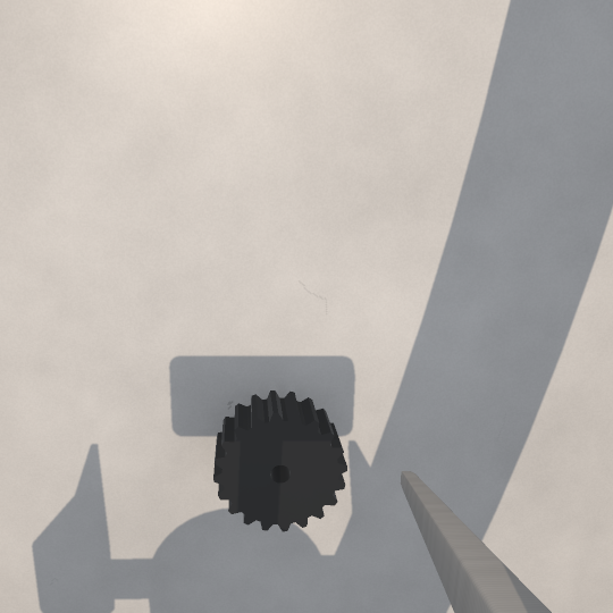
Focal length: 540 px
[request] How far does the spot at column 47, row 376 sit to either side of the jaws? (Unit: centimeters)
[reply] left 6.4 cm
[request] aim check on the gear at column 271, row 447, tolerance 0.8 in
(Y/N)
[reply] N
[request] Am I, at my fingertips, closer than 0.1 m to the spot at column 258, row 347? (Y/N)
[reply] Y
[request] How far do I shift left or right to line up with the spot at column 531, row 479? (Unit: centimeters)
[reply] right 12.8 cm
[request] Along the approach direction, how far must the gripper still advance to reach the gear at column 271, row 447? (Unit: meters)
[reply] 0.060 m
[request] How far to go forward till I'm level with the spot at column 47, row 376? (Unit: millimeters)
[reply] 79 mm
